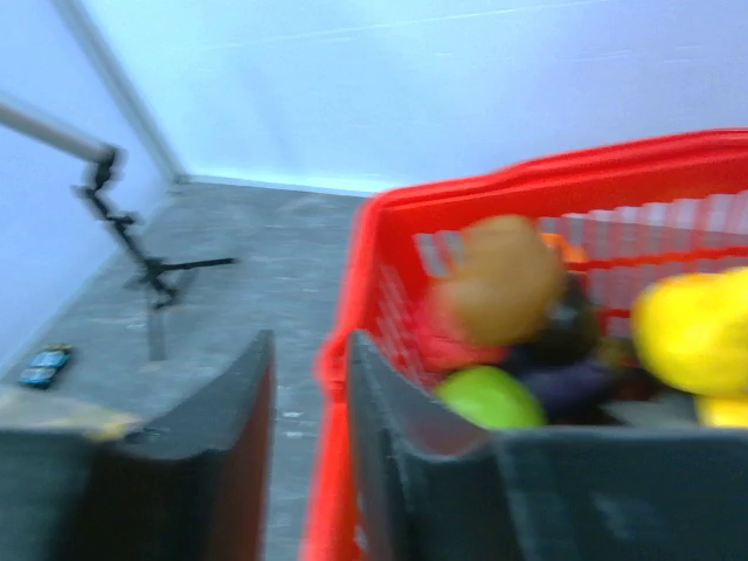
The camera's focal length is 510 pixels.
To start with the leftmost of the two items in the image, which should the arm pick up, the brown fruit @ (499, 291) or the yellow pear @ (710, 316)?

the brown fruit

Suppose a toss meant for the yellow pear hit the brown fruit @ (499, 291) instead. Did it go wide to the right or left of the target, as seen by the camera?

left

